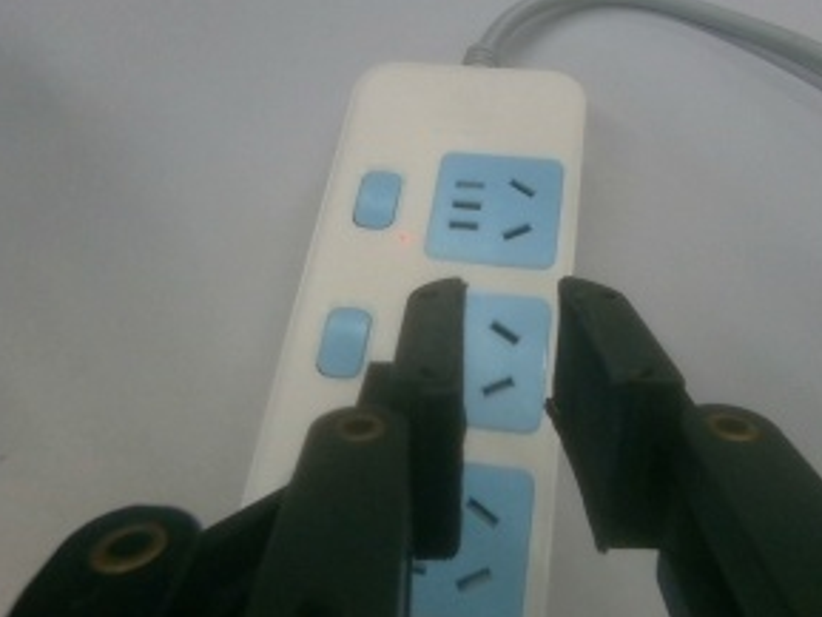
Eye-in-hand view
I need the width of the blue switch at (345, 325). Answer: 1.2 cm
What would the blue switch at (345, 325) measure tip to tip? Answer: 1.7 cm
